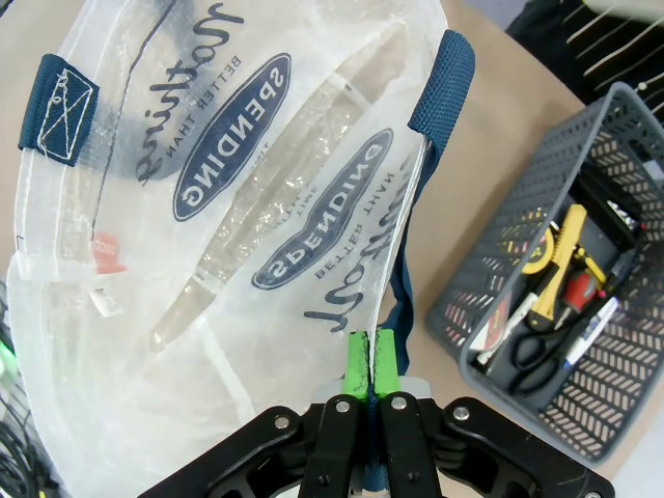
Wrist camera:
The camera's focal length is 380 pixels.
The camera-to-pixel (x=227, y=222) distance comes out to 31.5 centimeters.
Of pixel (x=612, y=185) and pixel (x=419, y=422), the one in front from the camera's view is pixel (x=419, y=422).
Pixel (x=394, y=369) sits 11.8 centimeters from the camera.
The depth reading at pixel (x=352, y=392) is 11.0 centimeters.
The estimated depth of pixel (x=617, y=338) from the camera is 33.8 centimeters.
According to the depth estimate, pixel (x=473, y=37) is 36.2 centimeters from the camera.
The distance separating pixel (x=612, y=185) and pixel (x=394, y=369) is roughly 40.3 centimeters.
